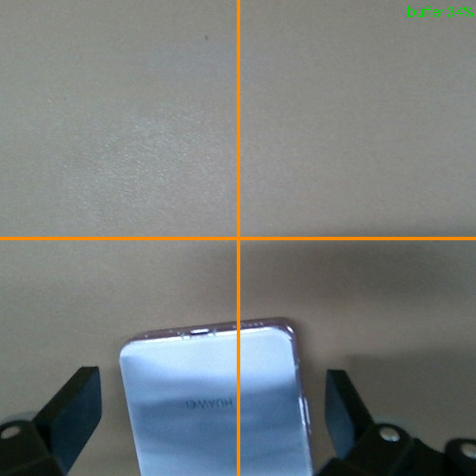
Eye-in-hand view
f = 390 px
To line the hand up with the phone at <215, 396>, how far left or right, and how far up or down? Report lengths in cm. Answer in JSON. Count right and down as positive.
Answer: {"right_cm": 0.0, "down_cm": 0.6}
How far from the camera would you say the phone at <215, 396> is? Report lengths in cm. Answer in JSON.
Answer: {"answer_cm": 16.1}
